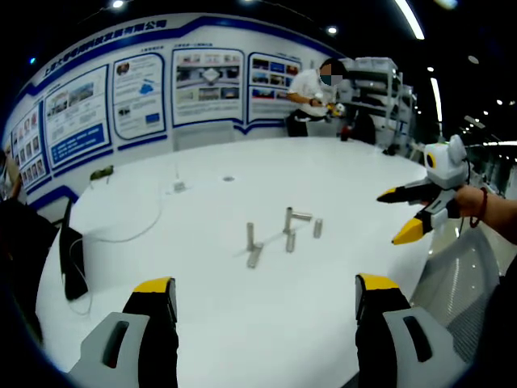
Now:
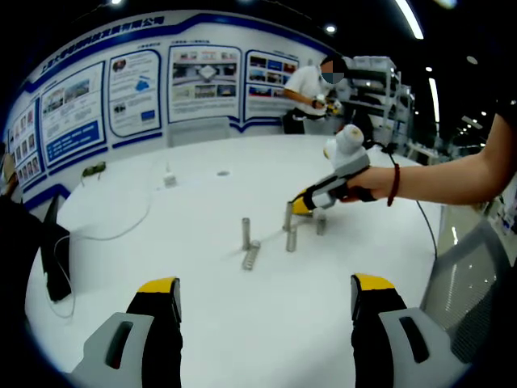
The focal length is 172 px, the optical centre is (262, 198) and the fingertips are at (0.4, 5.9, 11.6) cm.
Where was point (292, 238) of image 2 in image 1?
[292, 240]
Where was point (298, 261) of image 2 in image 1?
[299, 261]
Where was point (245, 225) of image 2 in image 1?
[249, 228]
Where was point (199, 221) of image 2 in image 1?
[206, 224]
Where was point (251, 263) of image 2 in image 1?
[255, 263]
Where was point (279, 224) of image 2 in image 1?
[280, 227]
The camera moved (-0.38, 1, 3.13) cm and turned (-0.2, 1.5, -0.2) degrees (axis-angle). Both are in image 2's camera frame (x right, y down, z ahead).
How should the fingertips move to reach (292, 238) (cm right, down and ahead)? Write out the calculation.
In image 1: (292, 240)
Lens distortion: small
With the camera's turn undone = (292, 240) rotated by (0.2, -1.5, 0.2) degrees = (287, 239)
Parallax in x = 287 - 292 = -5 px, too small to triangulate
Depth ~ 28.6 cm
Right of the camera ~ 5.2 cm
Down from the camera ~ 7.0 cm
Offset = (right, down, depth) - fingertips = (5.2, 7.0, 28.6) - (0.4, 5.9, 11.6) = (4.8, 1.1, 17.0) cm
Is that point where the fingertips would close? no
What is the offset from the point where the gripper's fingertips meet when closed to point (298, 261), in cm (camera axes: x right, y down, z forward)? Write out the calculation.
In image 1: (299, 261)
Lens distortion: small
With the camera's turn undone = (299, 261) rotated by (0.2, -1.5, 0.2) degrees = (294, 260)
Parallax in x = 294 - 298 = -4 px, too small to triangulate
Depth ~ 25.0 cm
Right of the camera ~ 5.6 cm
Down from the camera ~ 9.8 cm
Offset = (right, down, depth) - fingertips = (5.6, 9.8, 25.0) - (0.4, 5.9, 11.6) = (5.2, 3.9, 13.4) cm
Is that point where the fingertips would close? no
